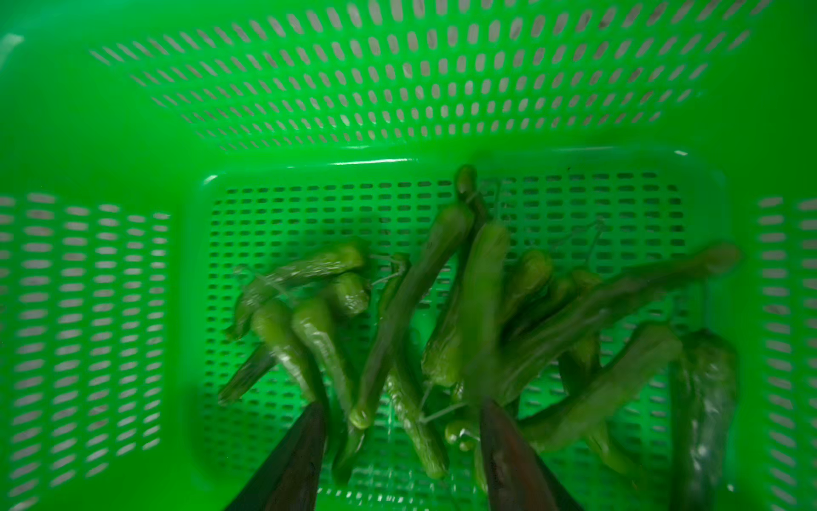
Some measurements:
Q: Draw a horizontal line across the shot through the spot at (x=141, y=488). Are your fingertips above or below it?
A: above
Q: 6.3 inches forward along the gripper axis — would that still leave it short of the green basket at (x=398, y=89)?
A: no
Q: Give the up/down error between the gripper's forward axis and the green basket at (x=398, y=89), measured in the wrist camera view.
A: 3.6 inches up
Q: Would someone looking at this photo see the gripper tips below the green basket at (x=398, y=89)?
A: yes
